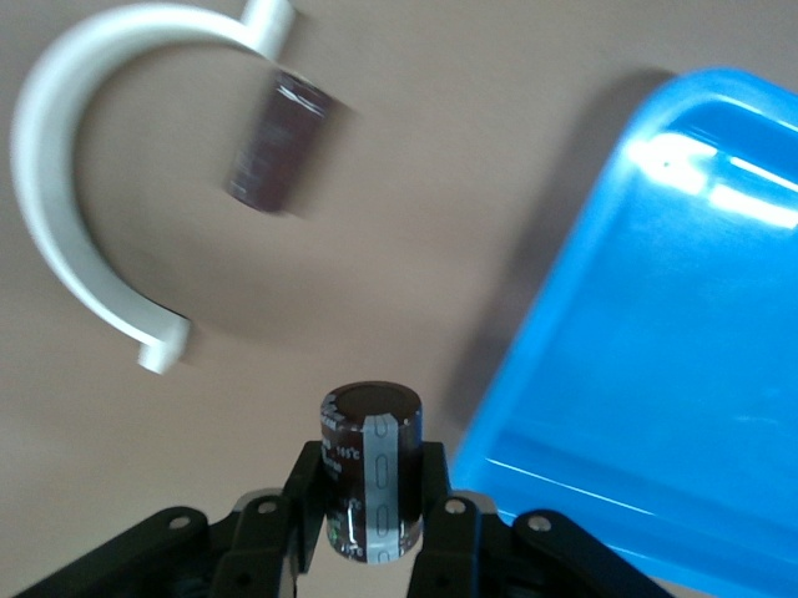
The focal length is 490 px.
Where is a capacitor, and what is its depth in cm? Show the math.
Location: (369, 417)
Edges: (369, 381), (375, 562)
Span in pixels = sqrt((375 - 369)^2 + (562 - 381)^2) = 181 px
Physical span: about 5.2 cm
Distance = focal length * physical span / span in pixels = 490 * 5.2 / 181 = 14.1 cm
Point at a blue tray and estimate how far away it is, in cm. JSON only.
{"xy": [639, 414], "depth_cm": 29.3}
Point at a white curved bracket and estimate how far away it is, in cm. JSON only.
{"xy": [84, 56], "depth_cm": 20.9}
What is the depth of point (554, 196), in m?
0.250
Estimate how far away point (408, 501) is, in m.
0.140
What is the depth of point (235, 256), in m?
0.265
